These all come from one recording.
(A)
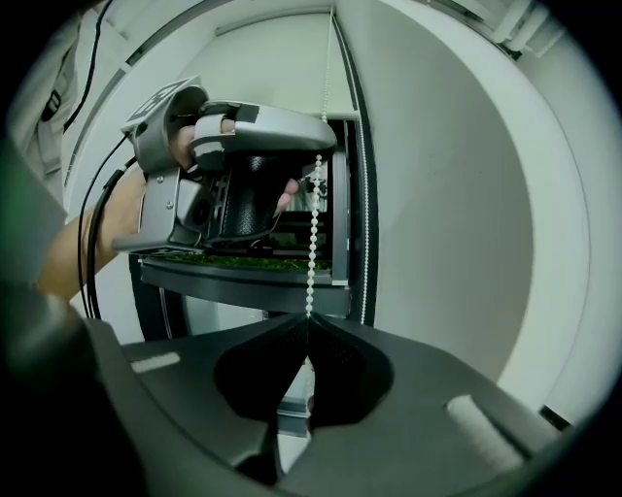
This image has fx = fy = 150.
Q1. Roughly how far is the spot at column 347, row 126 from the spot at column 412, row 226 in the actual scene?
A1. 31.8cm

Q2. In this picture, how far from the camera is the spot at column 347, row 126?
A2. 30.5cm

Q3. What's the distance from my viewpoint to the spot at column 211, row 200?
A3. 10.8cm

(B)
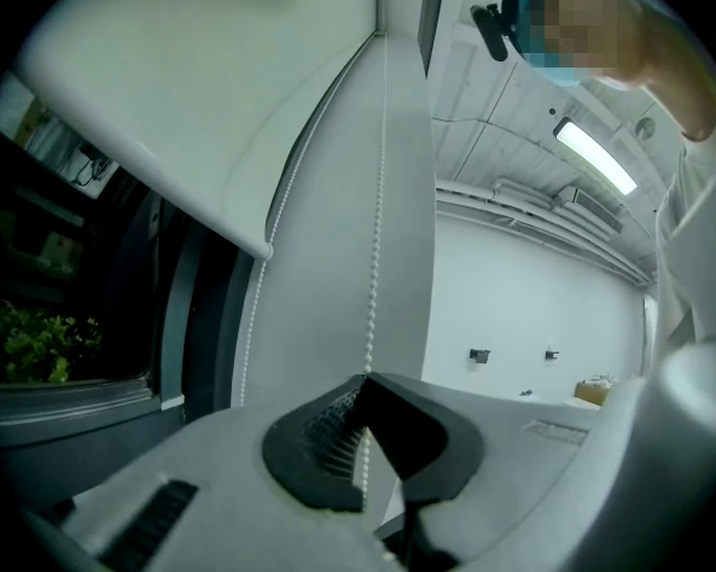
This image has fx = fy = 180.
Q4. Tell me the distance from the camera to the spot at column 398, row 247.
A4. 22.0cm

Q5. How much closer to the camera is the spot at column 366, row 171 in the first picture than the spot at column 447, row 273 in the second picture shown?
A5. 141.8cm

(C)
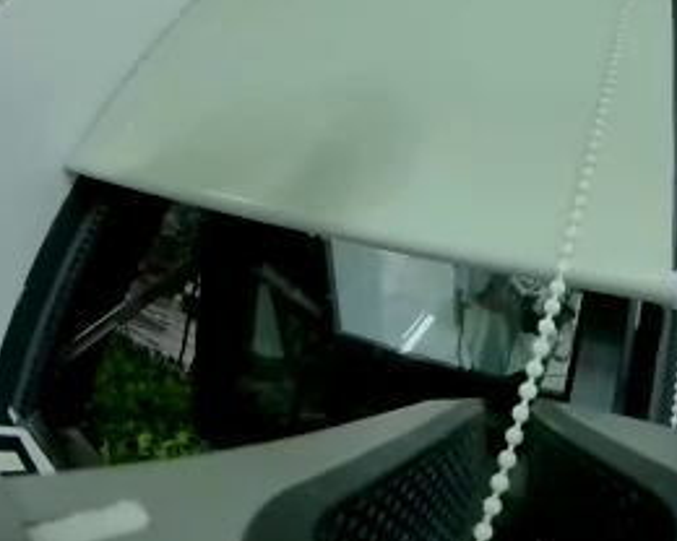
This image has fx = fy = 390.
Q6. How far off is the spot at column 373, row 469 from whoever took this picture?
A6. 7.5cm

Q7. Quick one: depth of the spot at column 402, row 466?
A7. 7.8cm

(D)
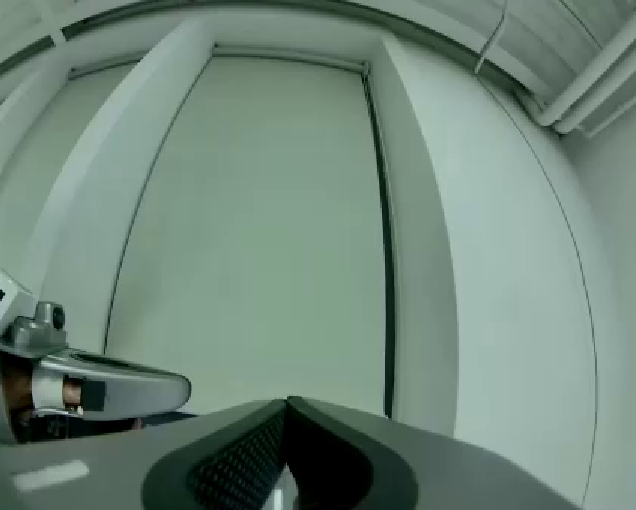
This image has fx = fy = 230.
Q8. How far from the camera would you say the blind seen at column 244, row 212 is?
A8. 58.5cm

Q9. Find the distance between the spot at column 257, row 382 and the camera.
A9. 44.8cm

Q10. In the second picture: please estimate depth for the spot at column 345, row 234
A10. 22.7cm

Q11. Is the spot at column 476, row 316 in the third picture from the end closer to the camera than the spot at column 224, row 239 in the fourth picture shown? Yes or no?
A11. no

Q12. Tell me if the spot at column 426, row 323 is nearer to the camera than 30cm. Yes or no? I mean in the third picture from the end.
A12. yes

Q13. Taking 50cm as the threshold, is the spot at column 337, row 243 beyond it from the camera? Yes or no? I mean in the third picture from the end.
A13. no

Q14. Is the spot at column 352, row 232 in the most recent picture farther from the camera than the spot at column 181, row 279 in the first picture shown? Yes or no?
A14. yes

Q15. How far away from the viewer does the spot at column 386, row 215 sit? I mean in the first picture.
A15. 22.6cm

